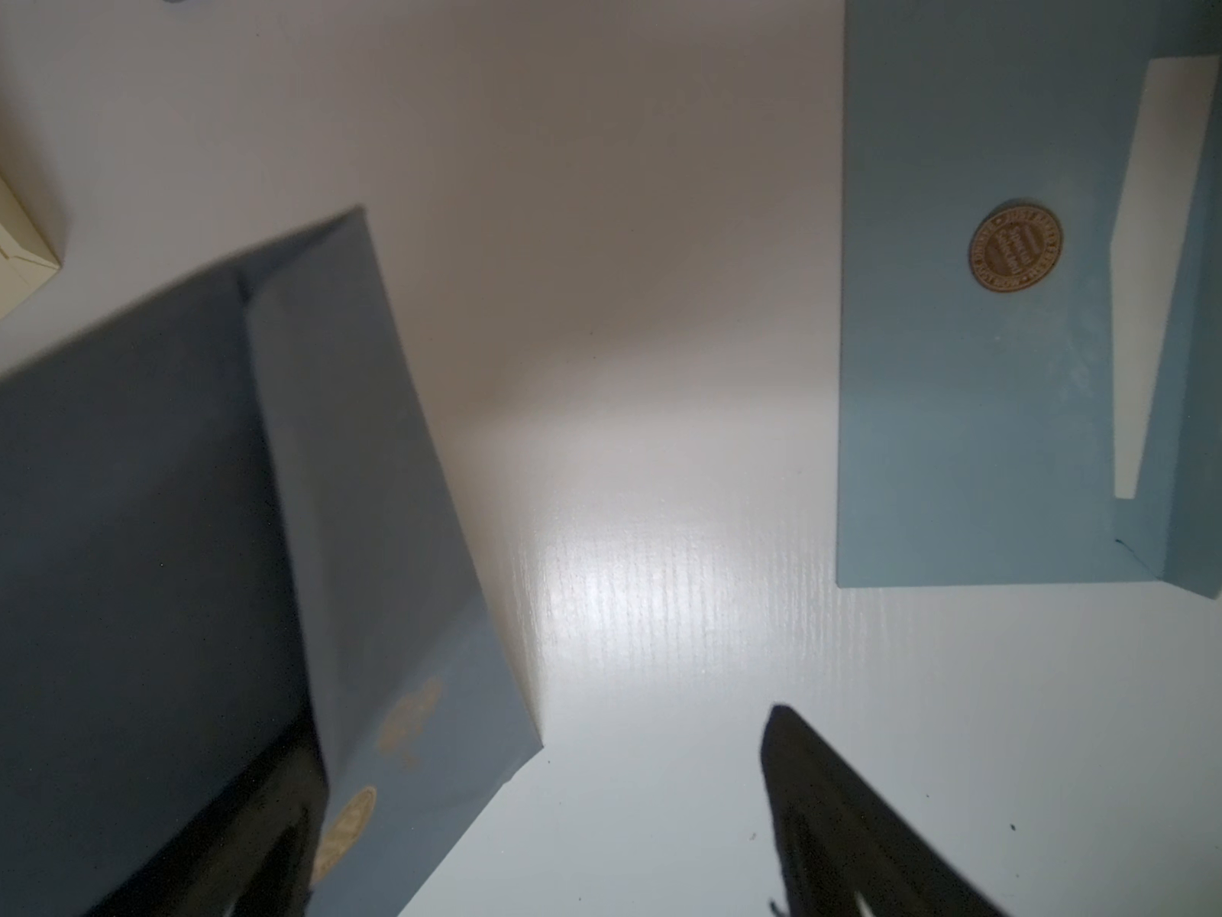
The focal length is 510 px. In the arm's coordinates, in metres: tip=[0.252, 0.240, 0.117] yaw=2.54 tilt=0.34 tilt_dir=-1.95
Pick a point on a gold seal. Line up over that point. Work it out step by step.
Gold seal: pixel (1016, 243)
Where the gripper would land: (566, 546)
Gap right in the picture ≈ 0.153 m
Gap up in the picture ≈ 0.106 m
Picture right, in the arm's axes = (cos(yaw), sin(yaw)) = (cos(2.54), sin(2.54)) = (-0.824, 0.566)
Picture up, in the arm's axes = (-sin(yaw), cos(yaw)) = (-0.566, -0.824)
Move = gap right × picture right + gap up × picture up = 0.153 × (-0.824, 0.566) + 0.106 × (-0.566, -0.824) = (-0.186, -0.001) m
New position = tip + move = (0.252, 0.240) + (-0.186, -0.001) = (0.066, 0.239) m
Distance to move = √((-0.186)² + (-0.001)²) = 0.186 m
Lined up before the move (within 0.02 m)? 0.186 ≥ 0.02, so no
